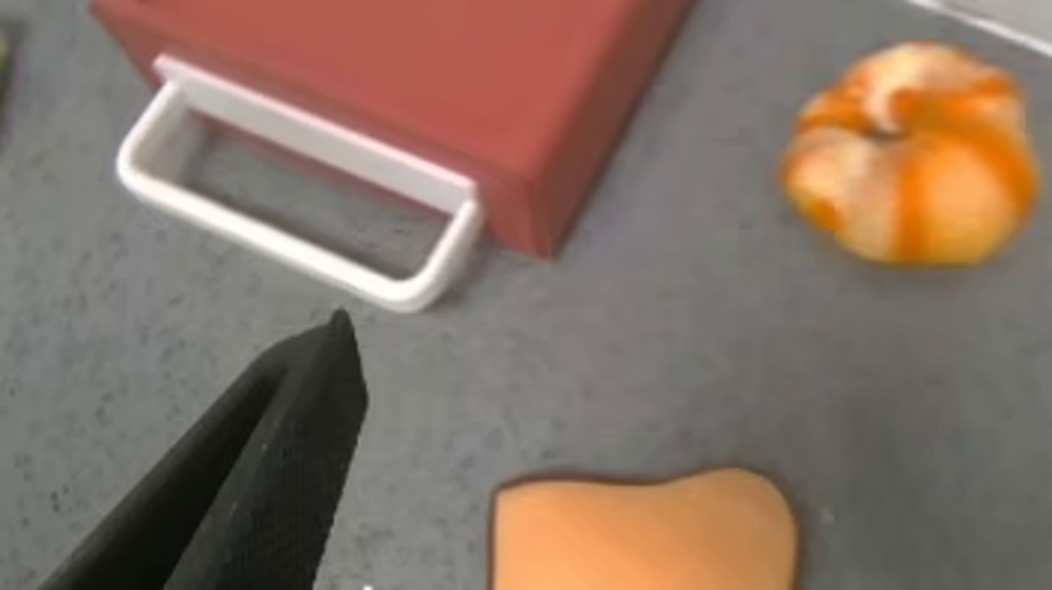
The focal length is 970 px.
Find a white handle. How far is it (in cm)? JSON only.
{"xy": [198, 90], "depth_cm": 40.0}
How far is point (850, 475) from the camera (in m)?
0.39
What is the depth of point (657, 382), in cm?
40.6
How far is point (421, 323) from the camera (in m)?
0.42
